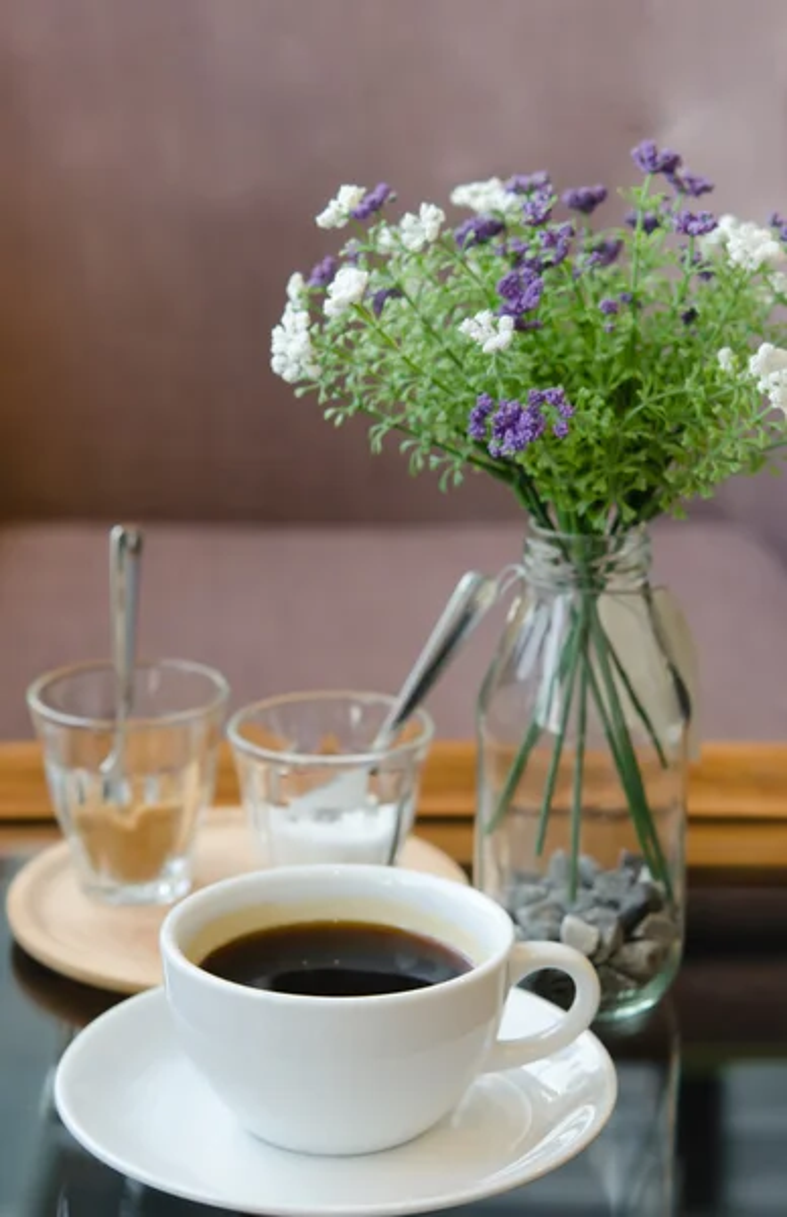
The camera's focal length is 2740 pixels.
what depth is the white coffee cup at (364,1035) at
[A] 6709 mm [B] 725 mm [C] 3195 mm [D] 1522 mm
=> B
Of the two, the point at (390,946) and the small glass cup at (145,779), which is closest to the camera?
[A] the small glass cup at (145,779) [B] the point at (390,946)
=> B
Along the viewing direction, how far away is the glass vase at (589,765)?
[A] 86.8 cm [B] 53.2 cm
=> A
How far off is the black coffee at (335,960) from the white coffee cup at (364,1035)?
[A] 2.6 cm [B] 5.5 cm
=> B
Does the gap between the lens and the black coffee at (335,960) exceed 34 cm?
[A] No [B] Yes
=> B
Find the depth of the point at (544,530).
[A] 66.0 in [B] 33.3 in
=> B
